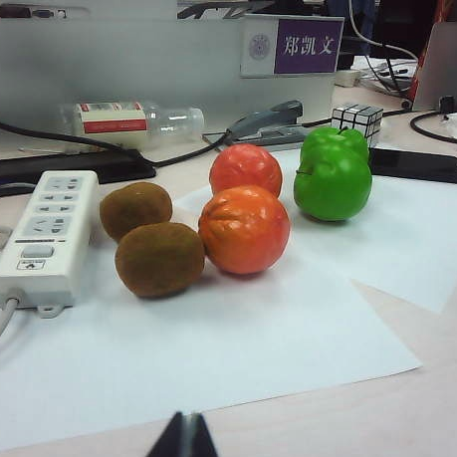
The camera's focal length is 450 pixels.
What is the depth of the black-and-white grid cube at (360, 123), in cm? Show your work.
True span ≈ 7.4 cm
Opposite edges: (331, 119), (379, 127)
Span in the image = √((379 − 331)² + (127 − 119)²) = 49 px
Depth = focal length × true span / span in the image = 450 × 7.4 / 49 = 68.0 cm
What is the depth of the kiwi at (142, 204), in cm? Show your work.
True span ≈ 6.7 cm
Opposite edges: (102, 221), (168, 194)
Span in the image = √((168 − 102)² + (221 − 194)²) = 71 px
Depth = focal length × true span / span in the image = 450 × 6.7 / 71 = 42.5 cm
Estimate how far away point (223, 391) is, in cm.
28.7
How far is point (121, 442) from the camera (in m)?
0.254
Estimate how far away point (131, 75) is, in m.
0.644
